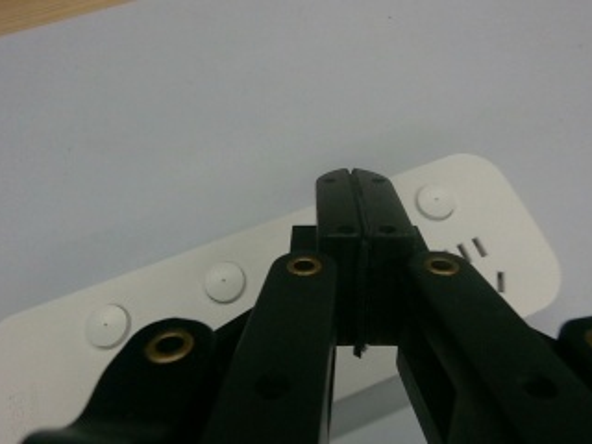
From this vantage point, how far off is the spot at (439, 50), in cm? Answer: Close to 22.5 cm.
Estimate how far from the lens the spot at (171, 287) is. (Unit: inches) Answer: Its depth is about 5.7 in.
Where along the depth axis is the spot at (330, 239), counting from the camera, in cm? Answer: That's 8.5 cm.
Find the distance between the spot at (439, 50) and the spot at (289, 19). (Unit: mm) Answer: Roughly 91 mm in a straight line.
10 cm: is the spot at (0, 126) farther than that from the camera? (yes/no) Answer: yes
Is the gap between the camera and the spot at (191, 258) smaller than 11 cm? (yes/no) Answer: no
